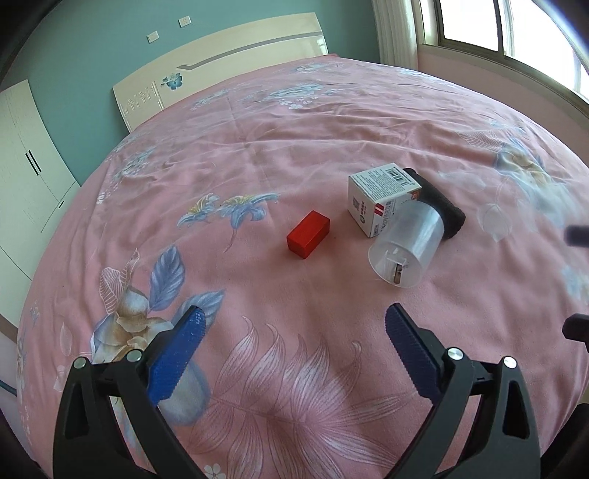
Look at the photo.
The range from the camera to the spot at pixel column 246, row 374 is 0.135 m.
The distance from the camera to the spot at pixel column 184, row 303 is 0.189 m.
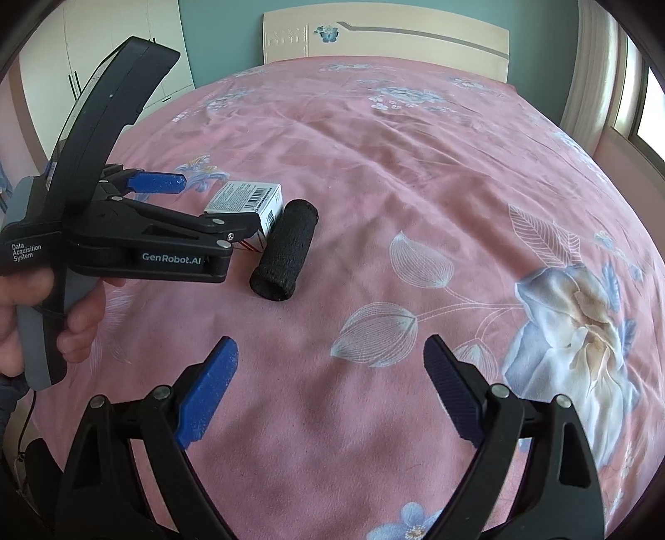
The range from the camera to the spot at pixel column 473, row 301 is 0.162 m.
The distance from the camera to the spot at pixel column 371, row 357 is 0.146 m.
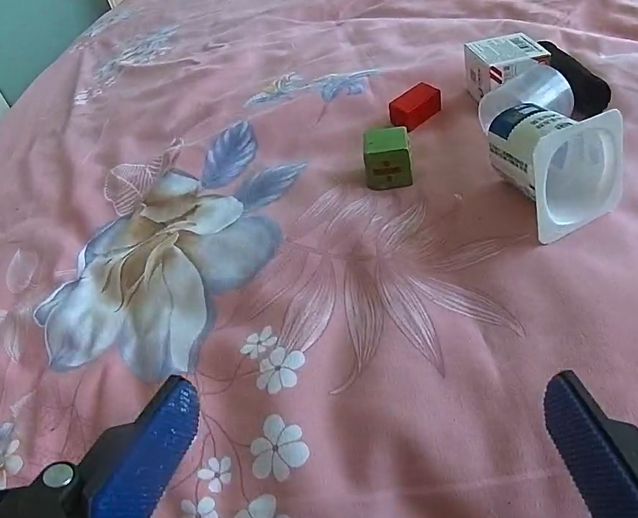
The range from the camera to the spot at pixel column 577, row 58 is 0.327 m.
The distance from the camera to the spot at pixel column 580, row 86 is 0.267 m.
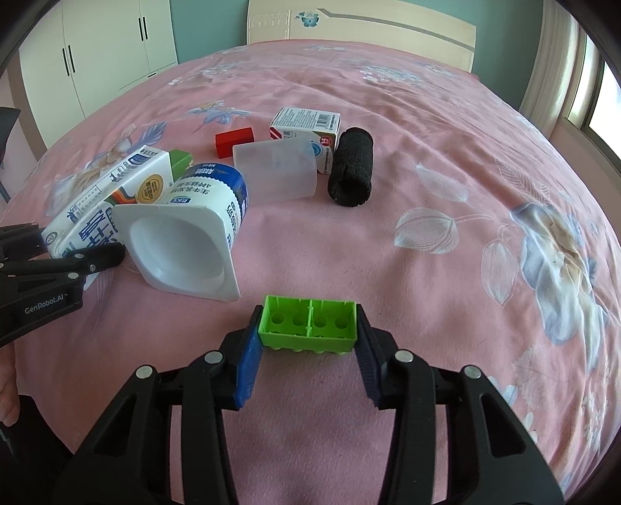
The range from the camera to the spot at pixel column 264, row 231 is 0.155 m.
The distance from the camera to the spot at pixel column 220, row 206 is 0.105 m.
